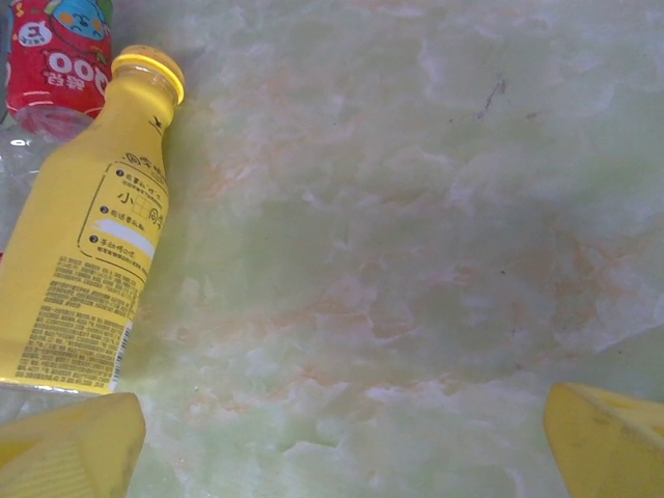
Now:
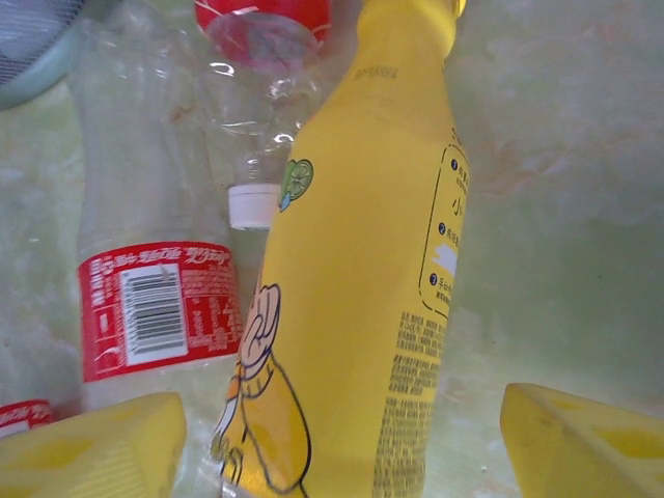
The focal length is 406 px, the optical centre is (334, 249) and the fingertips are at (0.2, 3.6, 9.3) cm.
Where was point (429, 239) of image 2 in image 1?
[89, 215]
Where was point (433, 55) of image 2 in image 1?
[136, 114]
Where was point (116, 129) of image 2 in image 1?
out of view
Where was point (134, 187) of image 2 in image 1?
out of view
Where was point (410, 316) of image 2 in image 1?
[67, 259]
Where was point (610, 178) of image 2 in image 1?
[274, 174]
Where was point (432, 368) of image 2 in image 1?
[94, 294]
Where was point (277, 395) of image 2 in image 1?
out of view
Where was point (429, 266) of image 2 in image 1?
[88, 231]
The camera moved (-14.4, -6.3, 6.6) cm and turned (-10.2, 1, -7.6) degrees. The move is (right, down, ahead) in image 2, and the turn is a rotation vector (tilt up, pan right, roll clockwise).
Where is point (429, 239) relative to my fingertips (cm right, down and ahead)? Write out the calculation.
Same point in image 1: (89, 215)
Lens distortion: small
With the camera's turn undone = (89, 215) rotated by (10.2, -1, 7.6) degrees = (81, 105)
Disparity in x = 81 − 429 = -348 px
Pixels from centre = 81 − 334 = -253 px
Depth = (focal length × move right − pixels from centre × move ahead) ÷ disparity = (406 × (-14.4) − (-253) × 6.6) ÷ (-348) = (-5846.4 − (-1669.8)) ÷ (-348) = -4176.6 ÷ (-348) = 12.0 cm
Right of the camera = (x − centre x) × depth ÷ focal length = (429 − 334) × 12.0 ÷ 406 = 2.8 cm
Down from the camera = (y − centre y) × depth ÷ focal length = (239 − 249) × 12.0 ÷ 406 = -0.3 cm
Offset = (right, down, depth) − fingertips = (2.8, -0.3, 12.0) − (0.2, 3.6, 9.3) = (2.6, -3.9, 2.7) cm
Would closing now pinch that exact spot? no
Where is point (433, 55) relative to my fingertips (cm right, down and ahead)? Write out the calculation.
Same point in image 1: (136, 114)
Lens distortion: small
With the camera's turn undone = (136, 114) rotated by (10.2, -1, 7.6) degrees = (136, -3)
Disparity in x = 136 − 433 = -297 px
Pixels from centre = 136 − 334 = -198 px
Depth = (focal length × move right − pixels from centre × move ahead) ÷ disparity = (406 × (-14.4) − (-198) × 6.6) ÷ (-297) = (-5846.4 − (-1306.8)) ÷ (-297) = -4539.6 ÷ (-297) = 15.3 cm
Right of the camera = (x − centre x) × depth ÷ focal length = (433 − 334) × 15.3 ÷ 406 = 3.7 cm
Down from the camera = (y − centre y) × depth ÷ focal length = (55 − 249) × 15.3 ÷ 406 = -7.3 cm
Offset = (right, down, depth) − fingertips = (3.7, -7.3, 15.3) − (0.2, 3.6, 9.3) = (3.5, -10.9, 6.0) cm
Would closing now pinch that exact spot? no
